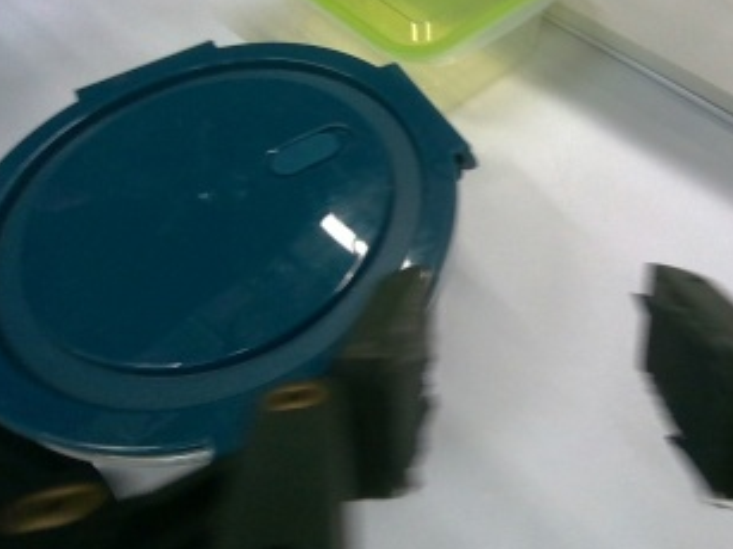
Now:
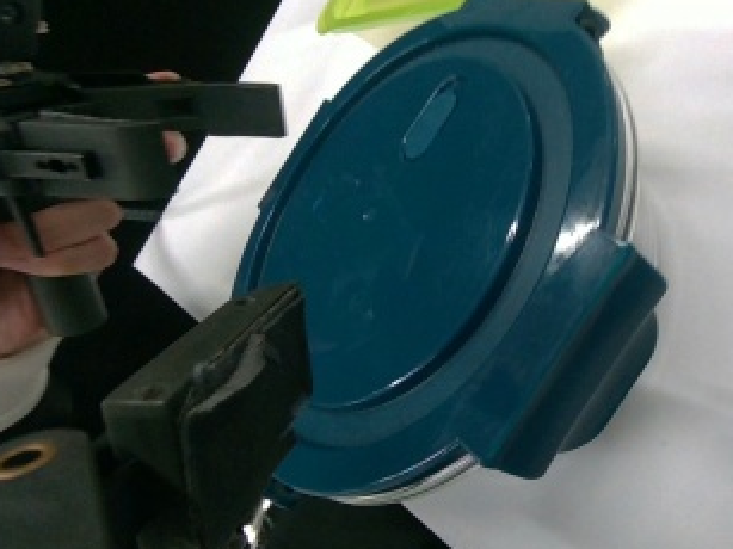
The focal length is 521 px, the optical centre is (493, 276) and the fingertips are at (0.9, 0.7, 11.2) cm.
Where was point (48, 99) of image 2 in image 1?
out of view
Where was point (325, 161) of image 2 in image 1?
[174, 106]
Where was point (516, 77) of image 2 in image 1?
[393, 161]
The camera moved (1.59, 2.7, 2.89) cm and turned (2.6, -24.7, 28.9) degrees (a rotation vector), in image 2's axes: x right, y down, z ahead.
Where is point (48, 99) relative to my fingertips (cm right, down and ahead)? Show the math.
Match in image 1: out of view, so can't triangulate
Depth ≈ 20.4 cm
Right of the camera ≈ -17.6 cm
Down from the camera ≈ -7.0 cm
Offset = (right, down, depth) - fingertips = (-17.6, -7.0, 20.4) - (0.9, 0.7, 11.2) = (-18.5, -7.7, 9.2) cm
Between the fingers? no
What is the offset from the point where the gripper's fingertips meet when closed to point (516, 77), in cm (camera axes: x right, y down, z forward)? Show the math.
Match in image 1: (393, 161)
Lens distortion: small
Corrected for the turn = (393, 161) rotated by (-2.6, 24.7, -28.9) degrees = (574, 192)
Disparity in y = 192 - 77 = 115 px
Pixels from centre = 192 - 276 = -84 px
Depth = (focal length · move down - pixels from centre · move ahead) / disparity = (521 · 2.7 - (-84) · 2.89) / 115 = (1406.7 - (-242.76)) / 115 = 1649.46 / 115 = 14.3 cm
Right of the camera = (x - centre x) · depth / focal length = (516 - 493) · 14.3 / 521 = 0.6 cm
Down from the camera = (y - centre y) · depth / focal length = (77 - 276) · 14.3 / 521 = -5.5 cm
Offset = (right, down, depth) - fingertips = (0.6, -5.5, 14.3) - (0.9, 0.7, 11.2) = (-0.3, -6.2, 3.1) cm
Between the fingers? no
